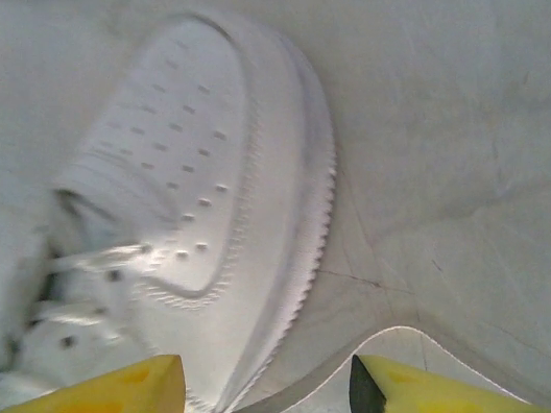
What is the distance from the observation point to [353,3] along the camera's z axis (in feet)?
0.551

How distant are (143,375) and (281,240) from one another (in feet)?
0.245

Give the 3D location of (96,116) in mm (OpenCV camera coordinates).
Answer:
(-100, -50, 227)

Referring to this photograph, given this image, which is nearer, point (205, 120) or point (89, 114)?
point (205, 120)

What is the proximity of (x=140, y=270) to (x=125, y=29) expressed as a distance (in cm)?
15.0

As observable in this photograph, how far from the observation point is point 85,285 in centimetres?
12.7

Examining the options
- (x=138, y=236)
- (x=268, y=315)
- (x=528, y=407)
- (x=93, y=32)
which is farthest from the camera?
(x=93, y=32)

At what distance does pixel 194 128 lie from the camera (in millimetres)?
132

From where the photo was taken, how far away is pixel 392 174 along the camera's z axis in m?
0.160

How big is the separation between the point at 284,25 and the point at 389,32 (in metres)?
0.046

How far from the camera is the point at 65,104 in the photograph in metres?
0.238

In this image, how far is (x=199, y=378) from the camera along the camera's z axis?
0.142m

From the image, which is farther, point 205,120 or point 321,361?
point 321,361

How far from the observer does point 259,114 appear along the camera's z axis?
0.135 meters

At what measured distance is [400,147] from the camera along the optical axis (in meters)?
0.159

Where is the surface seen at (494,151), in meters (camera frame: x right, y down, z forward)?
(0.076, -0.019, 0.146)

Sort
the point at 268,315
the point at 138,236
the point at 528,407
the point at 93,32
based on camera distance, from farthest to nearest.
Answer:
the point at 93,32
the point at 268,315
the point at 138,236
the point at 528,407

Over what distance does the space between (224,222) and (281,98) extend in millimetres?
46

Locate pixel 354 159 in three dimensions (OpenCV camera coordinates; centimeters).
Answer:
(3.1, -1.9, 16.6)

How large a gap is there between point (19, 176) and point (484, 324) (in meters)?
0.269

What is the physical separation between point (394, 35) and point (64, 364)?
0.165 metres

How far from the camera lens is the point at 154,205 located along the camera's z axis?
127 mm
